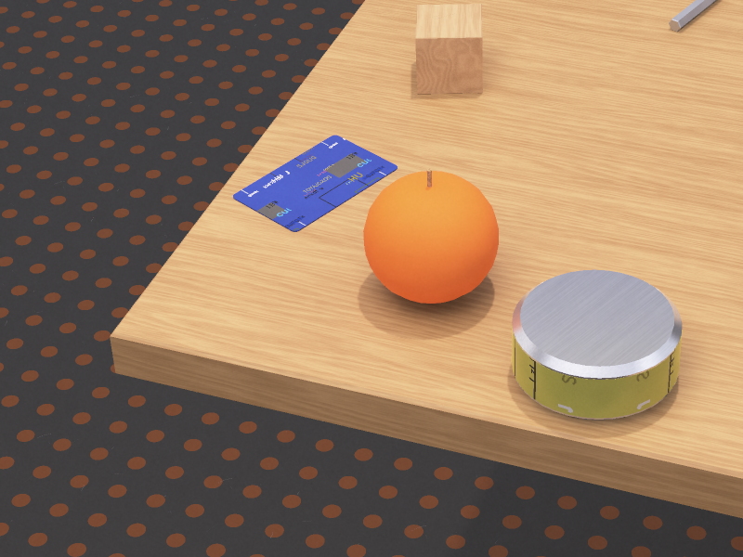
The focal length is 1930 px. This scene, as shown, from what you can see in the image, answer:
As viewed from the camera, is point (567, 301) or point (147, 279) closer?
point (567, 301)

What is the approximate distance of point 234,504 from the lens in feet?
7.428

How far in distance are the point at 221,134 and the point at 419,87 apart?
1715mm

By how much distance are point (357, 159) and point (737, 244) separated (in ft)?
0.760

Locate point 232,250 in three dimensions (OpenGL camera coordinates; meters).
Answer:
(-0.078, 0.016, -1.080)

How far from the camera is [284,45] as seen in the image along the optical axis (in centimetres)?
308.6

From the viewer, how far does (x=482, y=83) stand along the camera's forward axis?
46.99 inches

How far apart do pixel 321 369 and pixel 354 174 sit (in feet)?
0.578

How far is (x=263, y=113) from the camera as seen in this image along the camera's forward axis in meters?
2.930

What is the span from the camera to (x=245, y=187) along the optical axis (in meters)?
1.127

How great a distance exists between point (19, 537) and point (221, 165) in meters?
0.775

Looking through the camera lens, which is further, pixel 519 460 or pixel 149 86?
pixel 149 86

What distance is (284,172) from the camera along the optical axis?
1138 millimetres

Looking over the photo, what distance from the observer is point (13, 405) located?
2.421 meters

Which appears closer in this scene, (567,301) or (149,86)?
(567,301)

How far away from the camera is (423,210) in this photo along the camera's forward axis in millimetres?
995

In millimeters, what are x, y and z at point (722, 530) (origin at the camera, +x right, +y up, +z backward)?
(400, -288, -2198)
